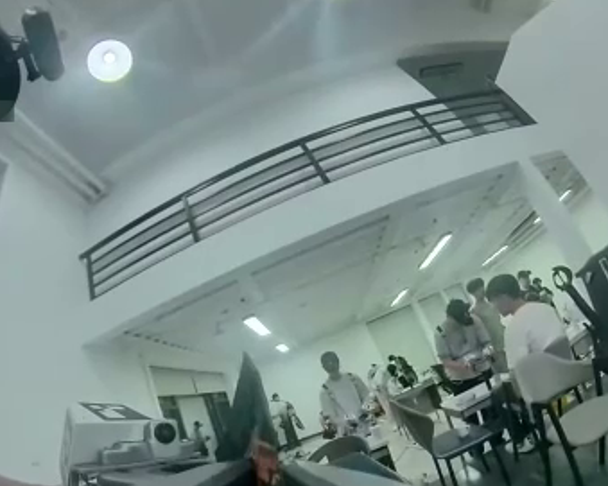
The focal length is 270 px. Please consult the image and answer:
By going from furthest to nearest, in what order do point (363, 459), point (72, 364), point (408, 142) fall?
point (408, 142), point (72, 364), point (363, 459)

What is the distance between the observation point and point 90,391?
84.60 inches

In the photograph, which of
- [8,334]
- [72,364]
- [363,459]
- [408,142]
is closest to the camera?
[363,459]

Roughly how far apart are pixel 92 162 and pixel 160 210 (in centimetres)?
165.3

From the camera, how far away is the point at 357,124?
3.655 m

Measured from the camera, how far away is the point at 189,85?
367.9 cm

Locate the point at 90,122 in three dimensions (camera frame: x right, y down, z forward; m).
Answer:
(-2.853, -1.910, 3.190)

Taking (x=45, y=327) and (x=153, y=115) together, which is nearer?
(x=45, y=327)

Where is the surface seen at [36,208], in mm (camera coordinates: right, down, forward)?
(-3369, -709, 2629)

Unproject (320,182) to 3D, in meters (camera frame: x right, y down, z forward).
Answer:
(0.194, -0.722, 3.342)

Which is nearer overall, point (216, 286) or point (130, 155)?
point (216, 286)

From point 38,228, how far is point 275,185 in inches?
119.69

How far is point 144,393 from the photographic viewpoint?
121.27 inches

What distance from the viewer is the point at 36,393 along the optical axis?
1.499 m

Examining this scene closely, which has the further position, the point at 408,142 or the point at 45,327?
the point at 408,142

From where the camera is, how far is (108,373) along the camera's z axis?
2604 millimetres

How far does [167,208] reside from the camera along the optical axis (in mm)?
3390

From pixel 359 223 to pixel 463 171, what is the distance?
135.1 cm

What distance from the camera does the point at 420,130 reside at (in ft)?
11.826

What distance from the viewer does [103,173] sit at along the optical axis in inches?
150.76

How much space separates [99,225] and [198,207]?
1771mm

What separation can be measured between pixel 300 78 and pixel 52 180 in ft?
13.172

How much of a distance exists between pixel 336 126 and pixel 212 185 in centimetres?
175.0
